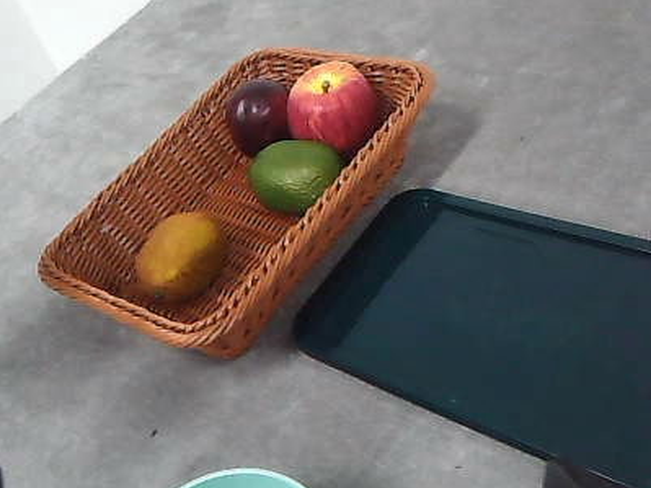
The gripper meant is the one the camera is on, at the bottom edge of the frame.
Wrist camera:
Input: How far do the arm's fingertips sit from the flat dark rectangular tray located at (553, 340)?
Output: 0.351 metres
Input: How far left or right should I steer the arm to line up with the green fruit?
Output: right: 0.015 metres
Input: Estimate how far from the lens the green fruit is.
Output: 0.522 metres
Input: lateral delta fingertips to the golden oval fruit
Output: left: 0.066 metres
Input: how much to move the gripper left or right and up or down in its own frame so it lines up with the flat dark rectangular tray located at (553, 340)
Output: right: 0.165 metres, down: 0.103 metres
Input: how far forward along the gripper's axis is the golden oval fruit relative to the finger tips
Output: 0.385 metres
